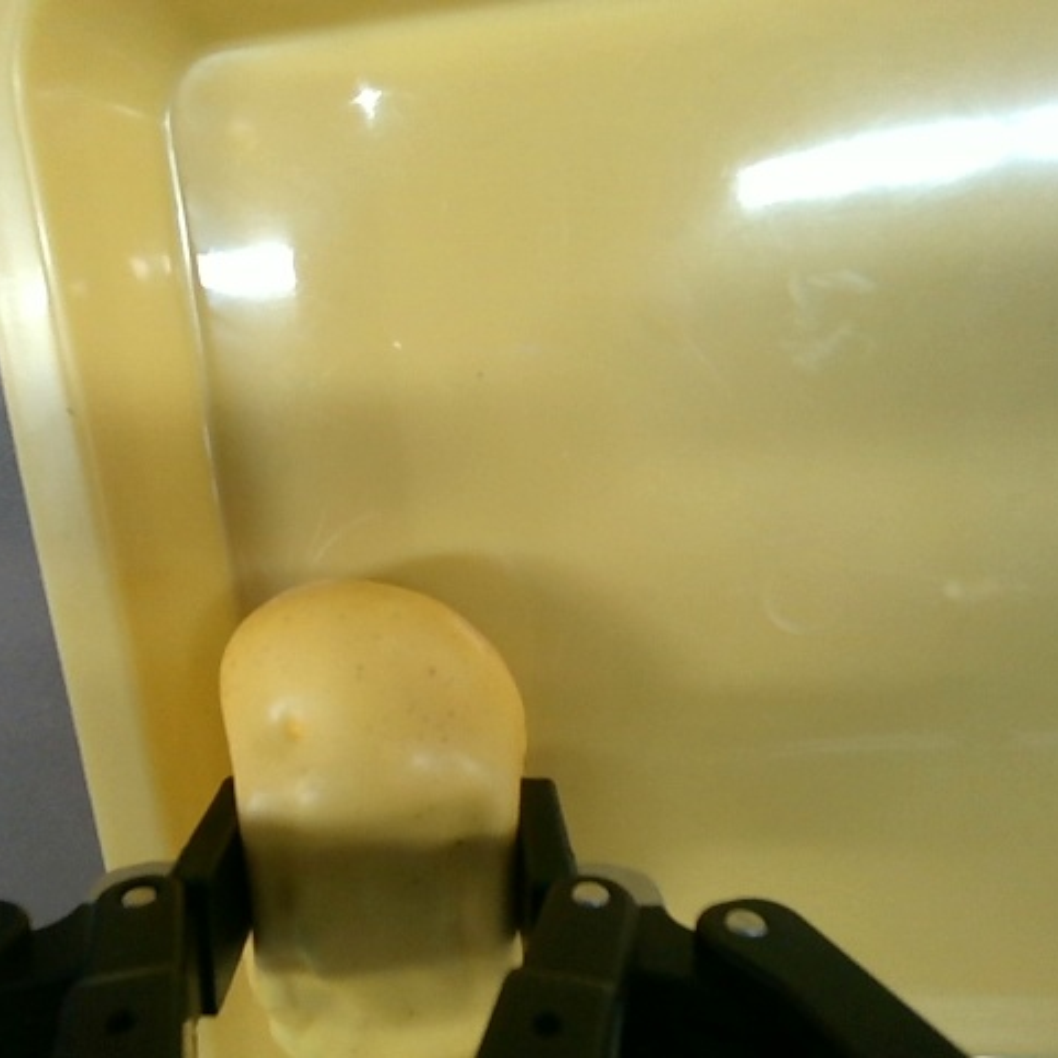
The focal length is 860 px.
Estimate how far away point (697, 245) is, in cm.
15.9
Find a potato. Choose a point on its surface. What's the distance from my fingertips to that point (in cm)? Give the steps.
Where the fingertips would meet: at (389, 861), depth ~ 16.4 cm
Potato: at (373, 715), depth ~ 13.3 cm
Forward = object depth - fingertip depth = 13.3 - 16.4 = -3.1 cm
Right of the fingertips ~ 0.0 cm
Down from the fingertips ~ -3.5 cm
Distance = sqrt(forward**2 + right**2 + down**2) = sqrt((-3.1)**2 + 0.0**2 + (-3.5)**2) = 4.7 cm
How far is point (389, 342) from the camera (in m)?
0.172
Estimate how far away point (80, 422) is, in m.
0.162
